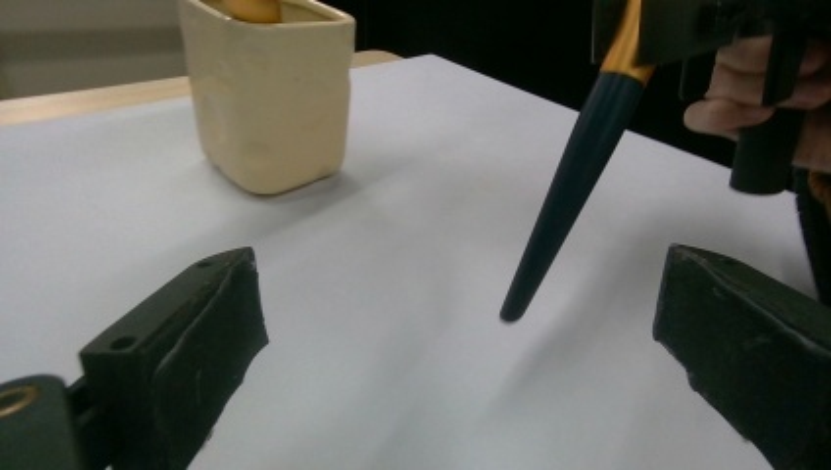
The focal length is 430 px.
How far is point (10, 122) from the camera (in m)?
0.339
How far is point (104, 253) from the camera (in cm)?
22.1
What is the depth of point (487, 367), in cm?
20.6
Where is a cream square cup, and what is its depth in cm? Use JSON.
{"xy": [267, 69], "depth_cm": 22.7}
